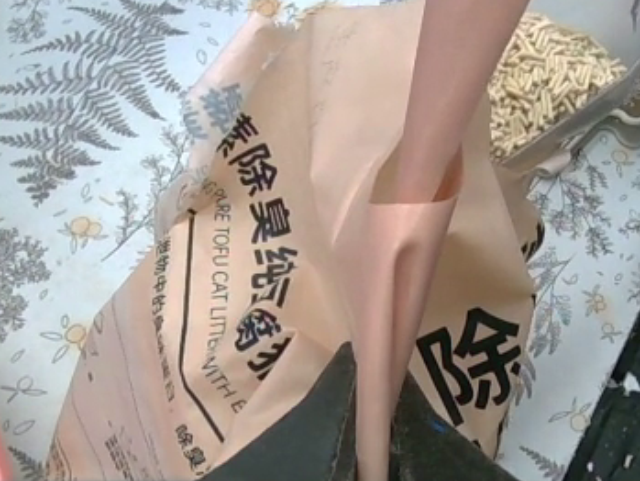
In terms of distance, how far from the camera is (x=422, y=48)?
0.087m

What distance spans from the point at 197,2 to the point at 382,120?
14.34 inches

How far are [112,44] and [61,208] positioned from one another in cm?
11.6

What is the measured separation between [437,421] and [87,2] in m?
0.435

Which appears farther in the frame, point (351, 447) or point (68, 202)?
point (68, 202)

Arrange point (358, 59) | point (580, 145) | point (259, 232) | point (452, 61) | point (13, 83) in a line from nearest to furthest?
point (452, 61), point (358, 59), point (259, 232), point (580, 145), point (13, 83)

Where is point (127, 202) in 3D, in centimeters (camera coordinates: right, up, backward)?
(-10.1, 1.9, -39.1)

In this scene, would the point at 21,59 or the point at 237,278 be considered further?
the point at 21,59

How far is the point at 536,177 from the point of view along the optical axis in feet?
1.281

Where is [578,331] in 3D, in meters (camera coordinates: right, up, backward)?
(0.128, -0.045, -0.344)

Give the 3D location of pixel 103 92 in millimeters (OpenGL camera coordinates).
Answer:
(-124, 84, -429)

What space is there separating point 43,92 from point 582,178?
12.21 inches

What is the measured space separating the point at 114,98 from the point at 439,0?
371mm

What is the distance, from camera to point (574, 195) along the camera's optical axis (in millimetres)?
385

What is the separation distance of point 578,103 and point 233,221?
0.102 meters

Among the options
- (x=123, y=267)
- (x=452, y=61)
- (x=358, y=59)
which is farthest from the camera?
(x=123, y=267)

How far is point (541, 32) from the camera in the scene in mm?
206

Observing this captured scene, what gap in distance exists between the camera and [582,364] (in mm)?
335

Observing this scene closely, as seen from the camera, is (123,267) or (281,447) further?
(123,267)

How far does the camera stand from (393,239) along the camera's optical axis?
3.51 inches

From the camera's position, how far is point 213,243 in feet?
0.569

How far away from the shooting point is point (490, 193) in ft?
0.472

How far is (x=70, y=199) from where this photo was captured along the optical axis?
0.393 metres
